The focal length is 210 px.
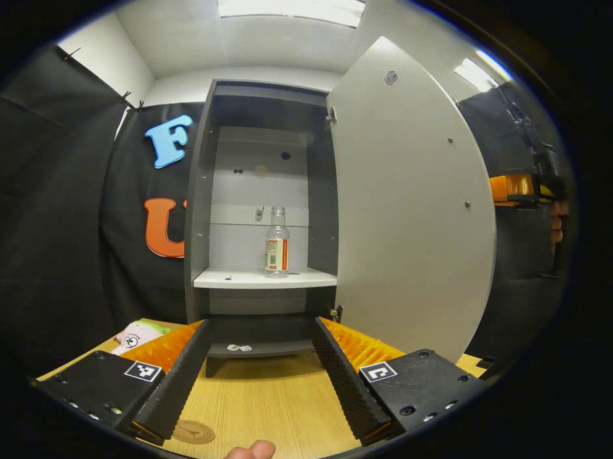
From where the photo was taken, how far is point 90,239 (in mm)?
520

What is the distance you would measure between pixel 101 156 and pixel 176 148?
387 millimetres

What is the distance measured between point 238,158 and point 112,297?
93.4 centimetres

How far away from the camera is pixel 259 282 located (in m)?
0.407

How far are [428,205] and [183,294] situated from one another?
887 mm

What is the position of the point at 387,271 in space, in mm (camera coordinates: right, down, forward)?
(135, 76, 319)

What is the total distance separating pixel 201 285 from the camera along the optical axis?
0.363 m

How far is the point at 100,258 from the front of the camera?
57.3 cm

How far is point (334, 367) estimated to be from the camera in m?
0.095

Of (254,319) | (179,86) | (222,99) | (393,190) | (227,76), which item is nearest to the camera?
(393,190)

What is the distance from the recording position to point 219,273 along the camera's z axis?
19.69 inches

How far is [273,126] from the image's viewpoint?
0.651m

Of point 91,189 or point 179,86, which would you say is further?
point 179,86

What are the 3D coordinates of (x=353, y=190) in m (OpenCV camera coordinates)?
(0.101, -0.091, 0.422)

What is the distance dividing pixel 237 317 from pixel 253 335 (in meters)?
0.142

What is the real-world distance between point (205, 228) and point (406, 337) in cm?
54.3

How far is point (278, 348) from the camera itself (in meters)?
0.411

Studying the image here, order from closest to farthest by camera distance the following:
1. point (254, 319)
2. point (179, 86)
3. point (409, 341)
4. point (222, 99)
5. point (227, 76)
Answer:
point (409, 341) < point (222, 99) < point (254, 319) < point (179, 86) < point (227, 76)

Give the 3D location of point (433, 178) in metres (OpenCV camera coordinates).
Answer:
(0.172, -0.074, 0.232)

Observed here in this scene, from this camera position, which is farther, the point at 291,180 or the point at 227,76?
the point at 227,76

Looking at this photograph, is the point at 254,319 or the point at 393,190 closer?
the point at 393,190

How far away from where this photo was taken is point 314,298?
610 mm

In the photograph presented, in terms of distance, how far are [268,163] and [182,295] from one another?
0.696 metres
